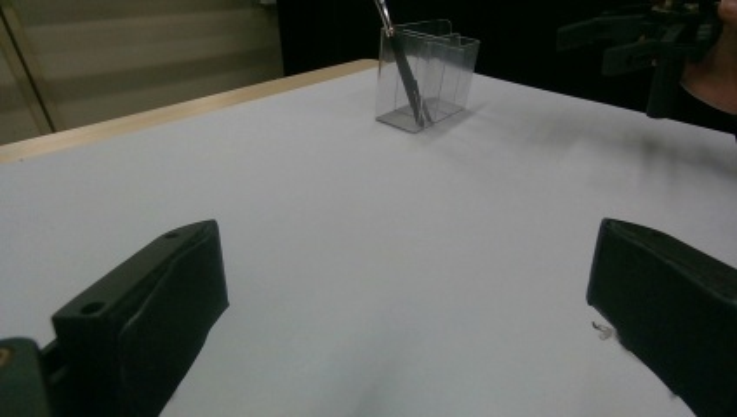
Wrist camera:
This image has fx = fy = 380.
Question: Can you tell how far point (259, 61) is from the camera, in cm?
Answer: 181.2 centimeters

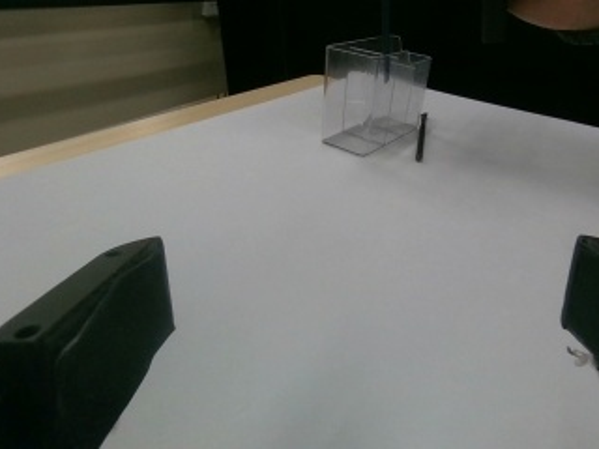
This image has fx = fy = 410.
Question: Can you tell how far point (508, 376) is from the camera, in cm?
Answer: 20.4 centimeters

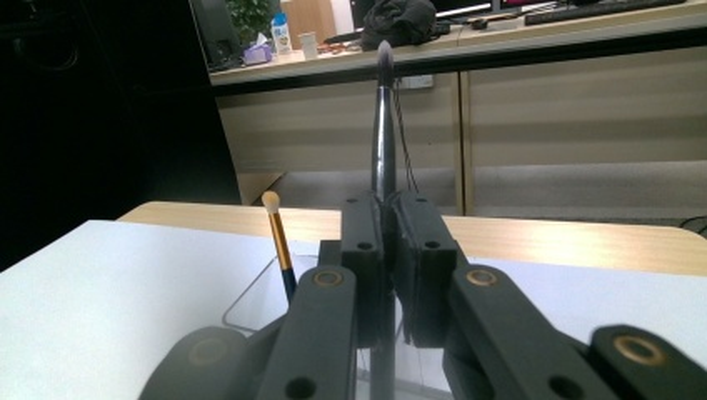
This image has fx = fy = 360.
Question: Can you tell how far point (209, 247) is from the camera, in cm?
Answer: 44.8 centimeters

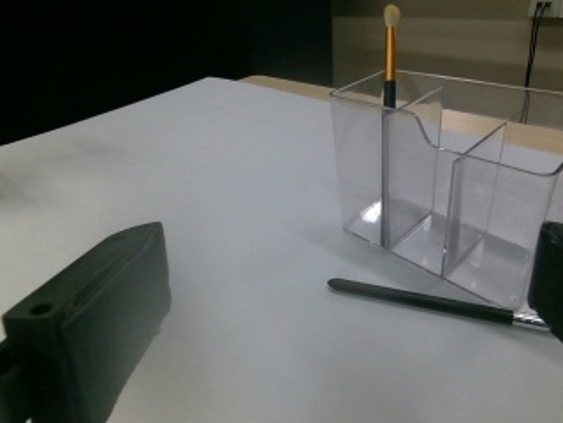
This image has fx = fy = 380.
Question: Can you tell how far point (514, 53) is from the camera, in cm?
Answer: 125.0 centimeters

